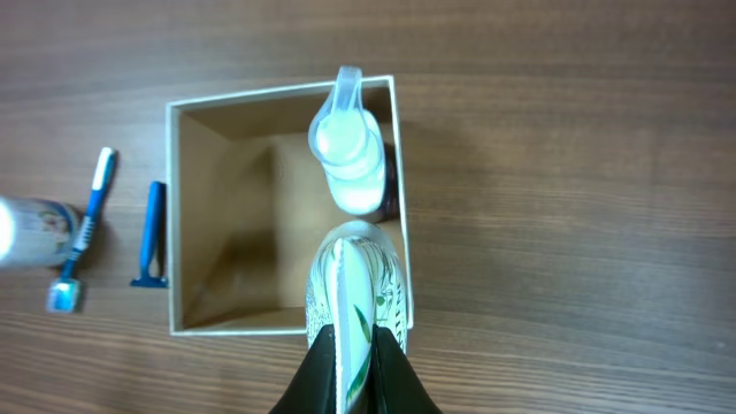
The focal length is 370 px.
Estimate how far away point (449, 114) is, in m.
0.37
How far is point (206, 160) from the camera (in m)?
0.35
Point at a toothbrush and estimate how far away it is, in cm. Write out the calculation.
Pixel: (64, 289)
Edges: (59, 311), (103, 148)
Span in pixels = √((103 − 59)² + (311 − 148)²) = 169 px
Real span ≈ 18.3 cm
Depth = focal length × real span / span in pixels = 370 × 18.3 / 169 = 40.1 cm
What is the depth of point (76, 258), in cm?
40.8
